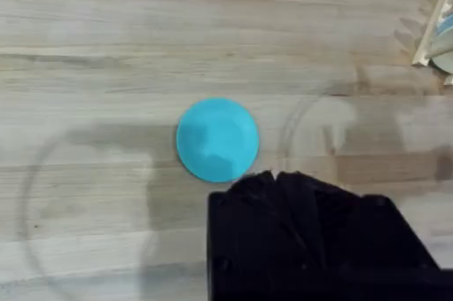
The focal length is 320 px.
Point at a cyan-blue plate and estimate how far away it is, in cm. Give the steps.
Position in the image: (216, 131)
Edges: (217, 98), (217, 181)
Apparent span = 181 - 98 = 83 px
True span ~ 11.4 cm
Depth = focal length * true span / apparent span = 320 * 11.4 / 83 = 44.0 cm
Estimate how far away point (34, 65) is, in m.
0.403
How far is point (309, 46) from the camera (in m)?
0.480
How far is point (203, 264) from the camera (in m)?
0.443
